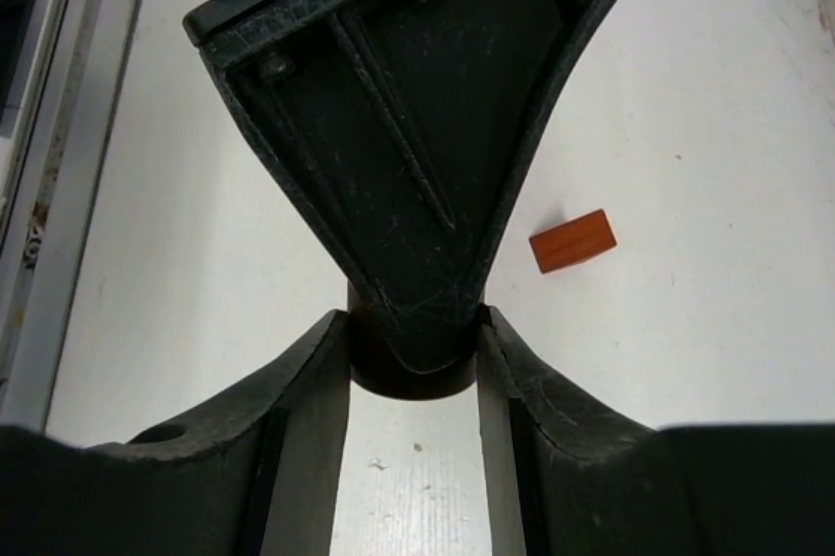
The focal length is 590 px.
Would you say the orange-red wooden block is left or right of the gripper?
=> right
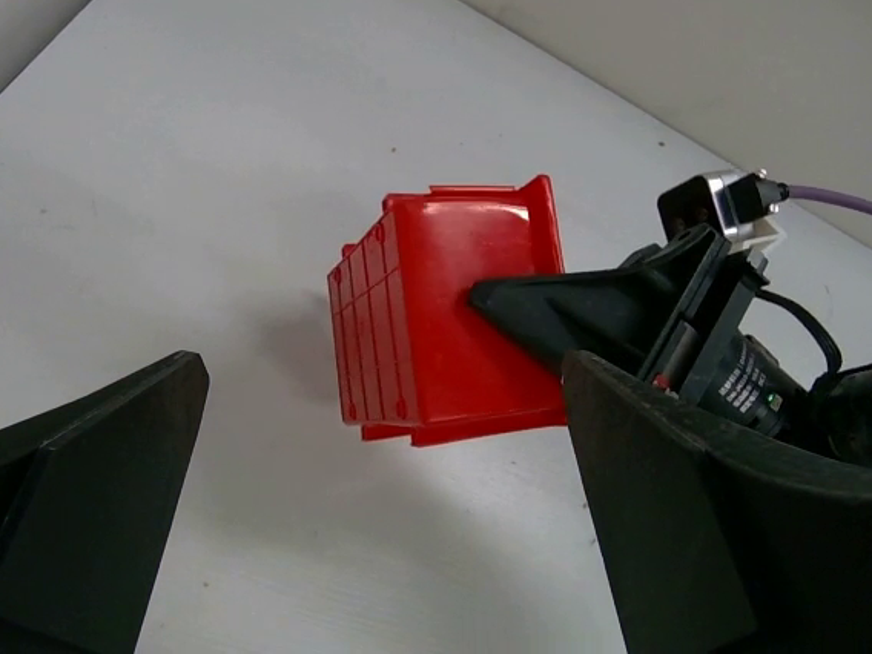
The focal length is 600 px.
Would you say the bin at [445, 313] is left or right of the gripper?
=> right
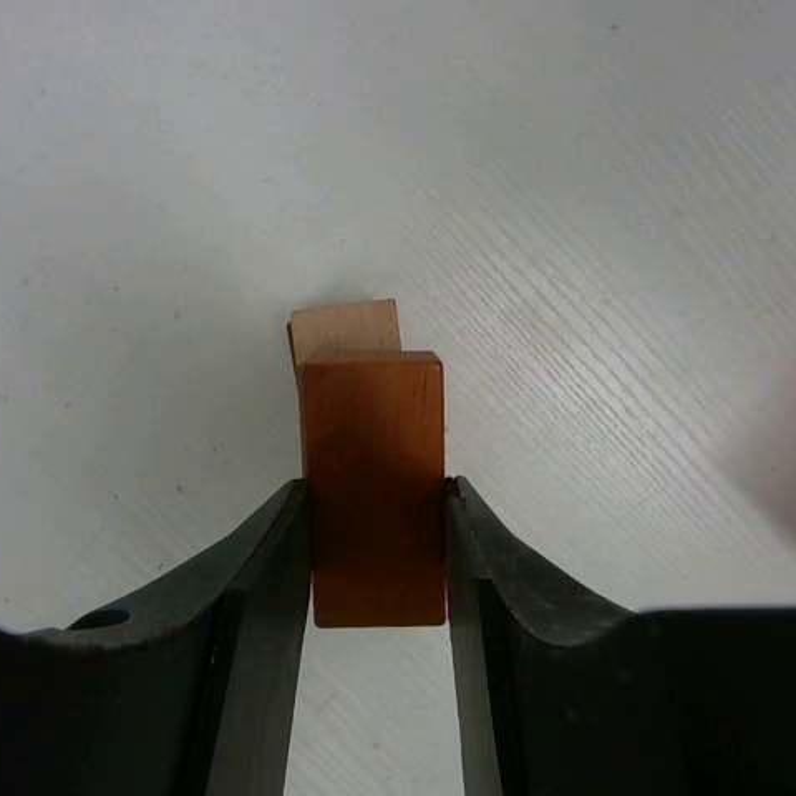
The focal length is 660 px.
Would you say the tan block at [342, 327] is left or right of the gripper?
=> left
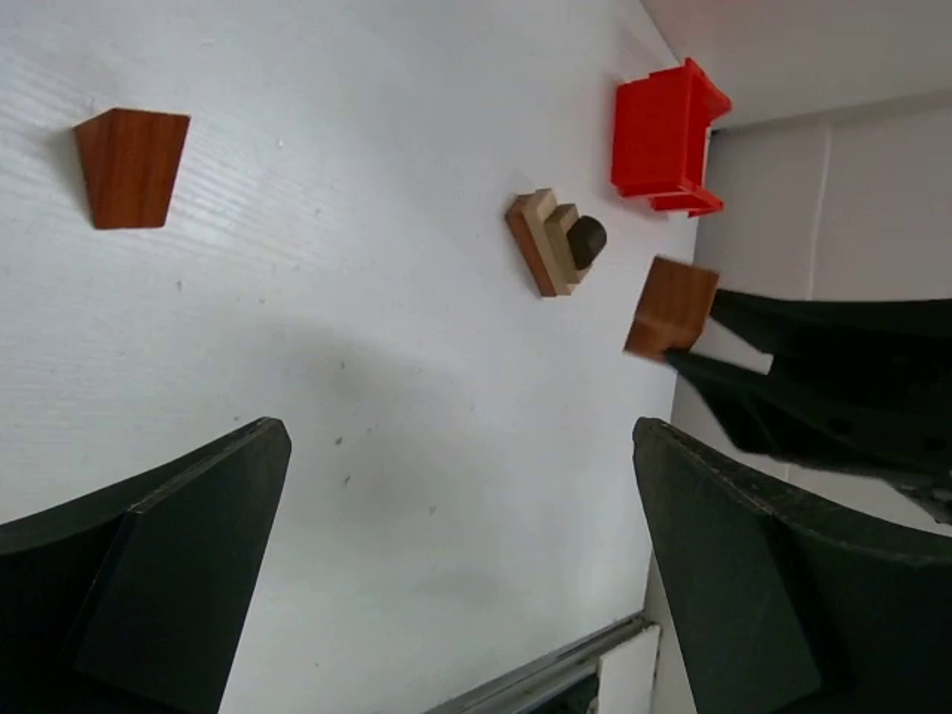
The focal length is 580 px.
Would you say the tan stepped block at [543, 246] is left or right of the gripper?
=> right
